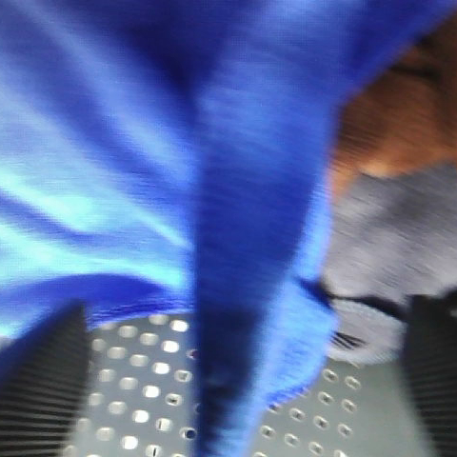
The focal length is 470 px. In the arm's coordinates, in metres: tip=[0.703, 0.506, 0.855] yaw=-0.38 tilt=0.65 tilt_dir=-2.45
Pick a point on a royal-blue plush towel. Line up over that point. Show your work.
Royal-blue plush towel: at (137, 145)
Going straight down, the gripper lands at: (244, 331)
Offset right in the image ≈ -0.051 m
Offset up in the image ≈ 0.011 m
Image right, in the arm's axes = (cos(yaw), sin(yaw)) = (cos(-0.38), sin(-0.38)) = (0.929, -0.371)
Image up, in the arm's axes = (-sin(yaw), cos(yaw)) = (0.371, 0.929)
Move = offset right × image right + offset up × image up = -0.051 × (0.929, -0.371) + 0.011 × (0.371, 0.929) = (-0.043, 0.029) m
Goal = tip + move = (0.703, 0.506) + (-0.043, 0.029) = (0.660, 0.535) m
Distance to move = √((-0.043)² + 0.029²) = 0.052 m
Lined up to begin with (within 0.02 m)? 0.052 ≥ 0.02, so no
